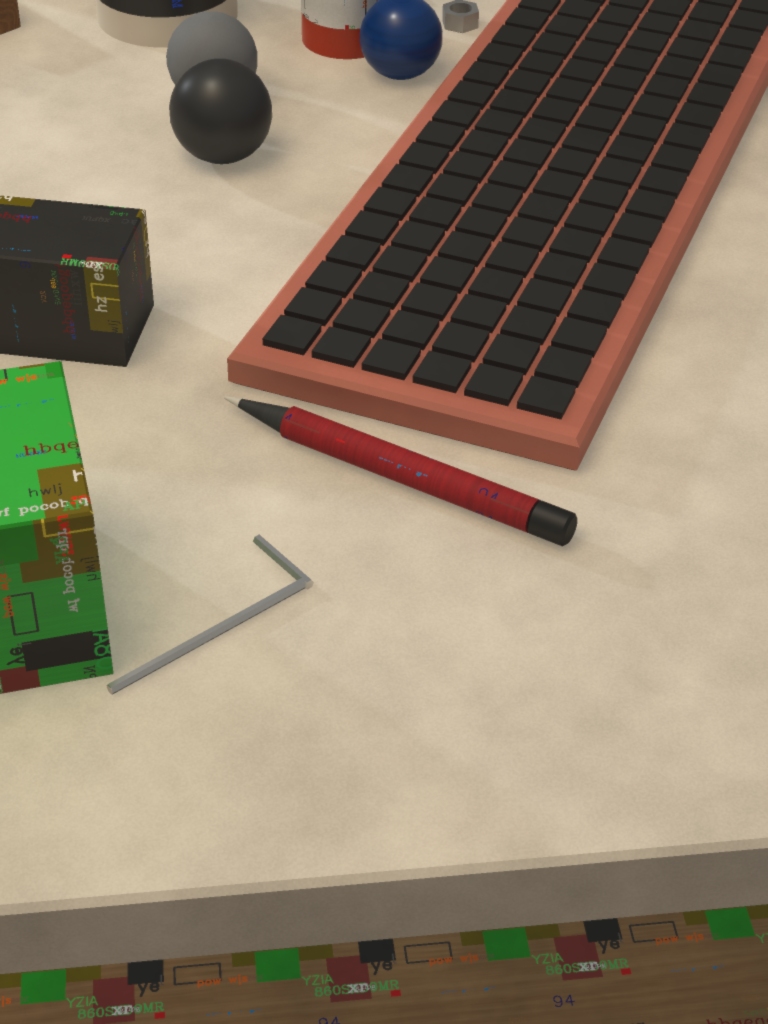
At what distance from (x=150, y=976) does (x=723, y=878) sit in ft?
3.659

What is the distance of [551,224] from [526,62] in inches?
5.19

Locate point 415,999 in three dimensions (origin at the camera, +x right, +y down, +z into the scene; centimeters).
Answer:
(2.7, 41.1, 152.6)

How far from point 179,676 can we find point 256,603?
1.40 inches

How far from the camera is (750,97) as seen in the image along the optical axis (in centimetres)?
78.3

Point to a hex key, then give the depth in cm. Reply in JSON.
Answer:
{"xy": [225, 624], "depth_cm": 55.3}

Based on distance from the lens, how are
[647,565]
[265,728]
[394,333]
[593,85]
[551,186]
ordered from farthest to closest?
[593,85] > [551,186] > [394,333] > [647,565] > [265,728]

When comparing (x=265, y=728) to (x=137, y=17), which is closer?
(x=265, y=728)

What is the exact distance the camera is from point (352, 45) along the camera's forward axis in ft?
2.722

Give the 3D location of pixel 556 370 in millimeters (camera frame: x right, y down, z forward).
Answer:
(60, -49, 629)

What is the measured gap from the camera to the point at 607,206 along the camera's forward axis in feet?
2.332

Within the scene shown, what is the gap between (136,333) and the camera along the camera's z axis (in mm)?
663

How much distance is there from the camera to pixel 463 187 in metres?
0.719

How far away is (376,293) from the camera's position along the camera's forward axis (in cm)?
66.3

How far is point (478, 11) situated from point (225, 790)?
1.558ft

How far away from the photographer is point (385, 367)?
2.063 feet

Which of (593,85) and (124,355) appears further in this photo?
(593,85)

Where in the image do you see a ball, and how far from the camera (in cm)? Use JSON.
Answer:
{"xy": [220, 111], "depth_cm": 73.2}

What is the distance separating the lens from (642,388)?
2.131ft
